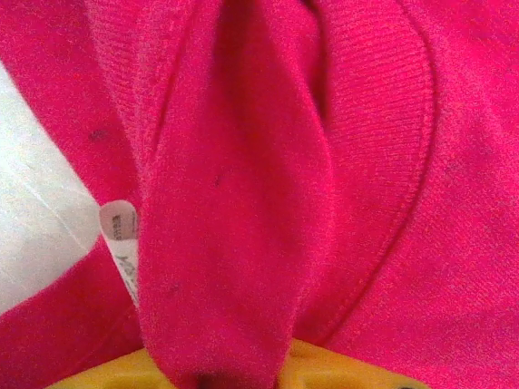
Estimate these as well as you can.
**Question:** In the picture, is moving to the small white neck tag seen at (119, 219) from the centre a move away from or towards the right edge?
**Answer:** away from

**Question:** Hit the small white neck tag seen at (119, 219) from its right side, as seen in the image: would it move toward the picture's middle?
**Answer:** no

